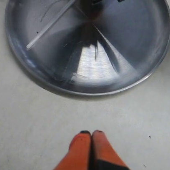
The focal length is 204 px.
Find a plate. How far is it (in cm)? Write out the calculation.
Pixel: (141, 37)
Edges: (10, 48), (167, 48)
Span in pixels = 167 - 10 = 157 px
Physical span ~ 24.0 cm
Depth = focal length * physical span / span in pixels = 204 * 24.0 / 157 = 31.2 cm
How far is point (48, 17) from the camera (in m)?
0.330
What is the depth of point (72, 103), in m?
0.293
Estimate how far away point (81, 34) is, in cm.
32.5
